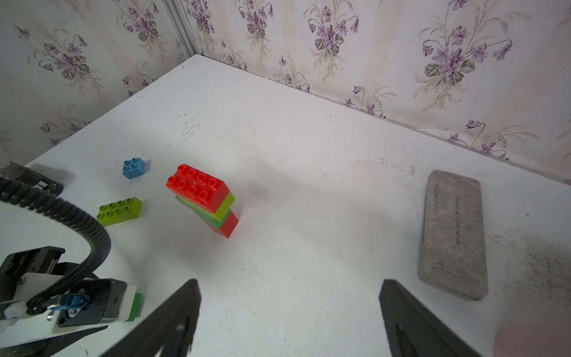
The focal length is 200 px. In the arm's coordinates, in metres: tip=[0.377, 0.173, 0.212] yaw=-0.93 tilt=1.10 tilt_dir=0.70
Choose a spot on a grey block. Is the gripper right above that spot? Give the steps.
Grey block: pixel (452, 234)
Going straight down, the gripper lands at: (304, 319)
Offset right in the image ≈ 0.200 m
Offset up in the image ≈ 0.088 m
Image right, in the arm's axes = (cos(yaw), sin(yaw)) = (cos(-0.93), sin(-0.93)) = (0.598, -0.802)
Image up, in the arm's axes = (-sin(yaw), cos(yaw)) = (0.802, 0.598)
Move = offset right * image right + offset up * image up = 0.200 * (0.598, -0.802) + 0.088 * (0.802, 0.598) = (0.190, -0.108) m
New position = tip + move = (0.377, 0.173) + (0.190, -0.108) = (0.567, 0.065) m
Length of the move = sqrt(0.190^2 + (-0.108)^2) = 0.219 m
Lined up (within 0.02 m)? 0.219 >= 0.02, so no
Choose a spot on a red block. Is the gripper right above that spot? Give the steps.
Red block: pixel (202, 198)
Going straight down, the gripper lands at: (304, 319)
Offset right in the image ≈ -0.099 m
Offset up in the image ≈ 0.093 m
Image right, in the arm's axes = (cos(yaw), sin(yaw)) = (cos(-0.93), sin(-0.93)) = (0.598, -0.802)
Image up, in the arm's axes = (-sin(yaw), cos(yaw)) = (0.802, 0.598)
Move = offset right * image right + offset up * image up = -0.099 * (0.598, -0.802) + 0.093 * (0.802, 0.598) = (0.015, 0.135) m
New position = tip + move = (0.377, 0.173) + (0.015, 0.135) = (0.392, 0.308) m
Length of the move = sqrt(0.015^2 + 0.135^2) = 0.136 m
Lined up (within 0.02 m)? 0.136 >= 0.02, so no
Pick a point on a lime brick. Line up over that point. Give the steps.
Lime brick: pixel (118, 210)
Going straight down, the gripper lands at: (304, 319)
Offset right in the image ≈ -0.328 m
Offset up in the image ≈ 0.149 m
Image right, in the arm's axes = (cos(yaw), sin(yaw)) = (cos(-0.93), sin(-0.93)) = (0.598, -0.802)
Image up, in the arm's axes = (-sin(yaw), cos(yaw)) = (0.802, 0.598)
Move = offset right * image right + offset up * image up = -0.328 * (0.598, -0.802) + 0.149 * (0.802, 0.598) = (-0.077, 0.352) m
New position = tip + move = (0.377, 0.173) + (-0.077, 0.352) = (0.300, 0.525) m
Length of the move = sqrt((-0.077)^2 + 0.352^2) = 0.360 m
Lined up already (within 0.02 m)? 0.360 >= 0.02, so no
